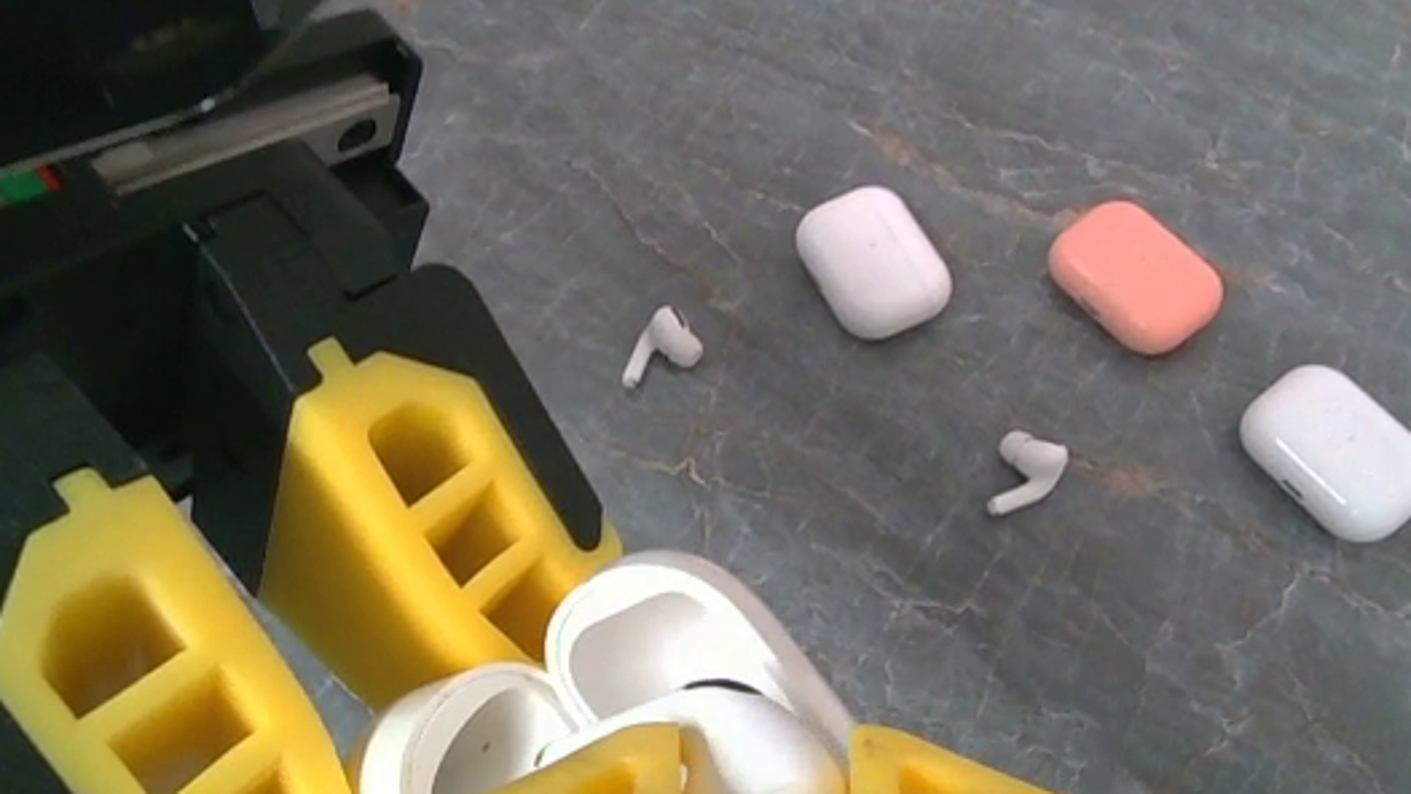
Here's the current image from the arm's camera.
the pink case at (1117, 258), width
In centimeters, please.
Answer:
5.8cm.
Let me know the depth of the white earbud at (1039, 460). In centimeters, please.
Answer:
35.2cm.
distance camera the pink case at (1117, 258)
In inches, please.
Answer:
15.0in.
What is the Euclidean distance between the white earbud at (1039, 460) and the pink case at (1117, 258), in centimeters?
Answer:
8.4cm.
